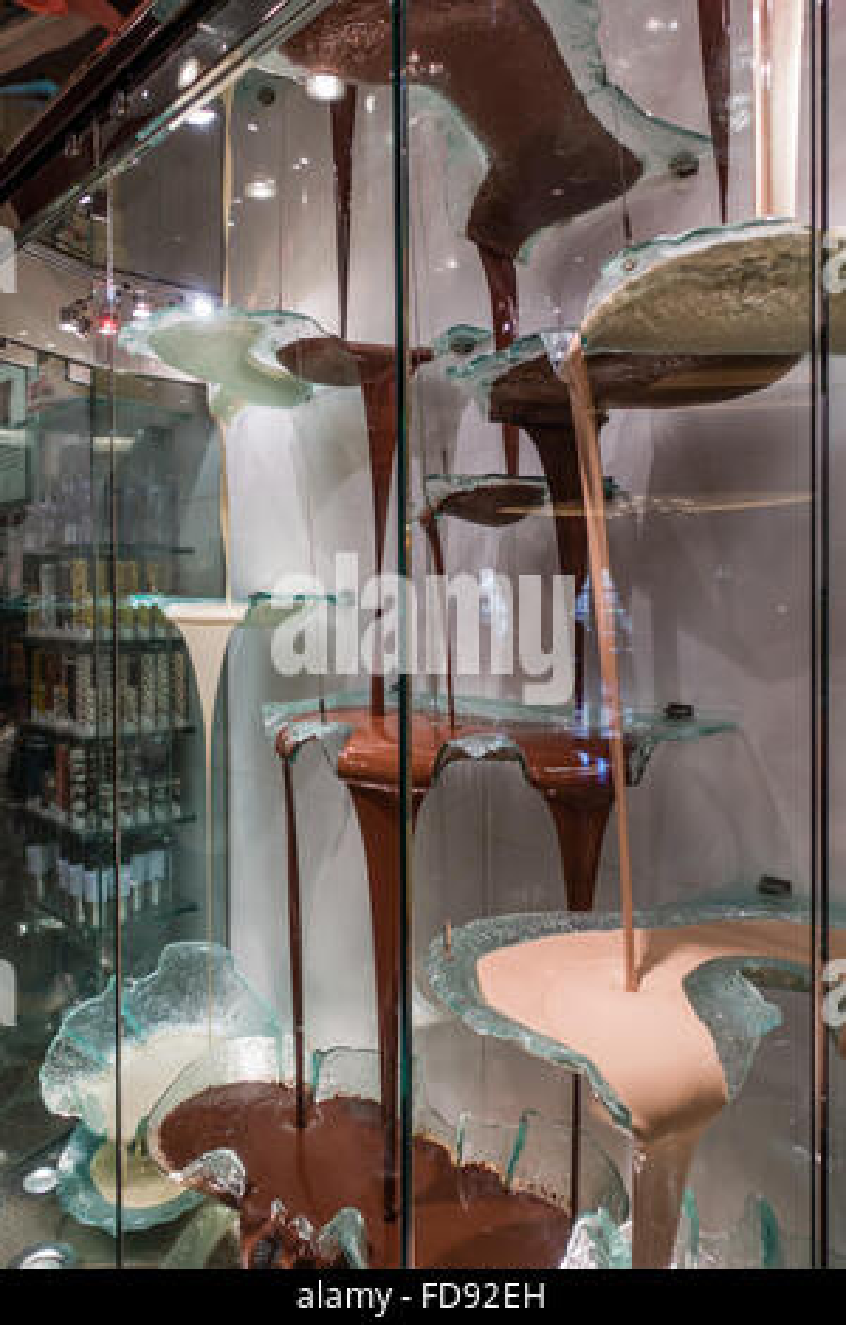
camera-to-curved glass edge at <489, 742> distance: 1.38 metres
length (the curved glass edge at <489, 742>): 0.76 metres
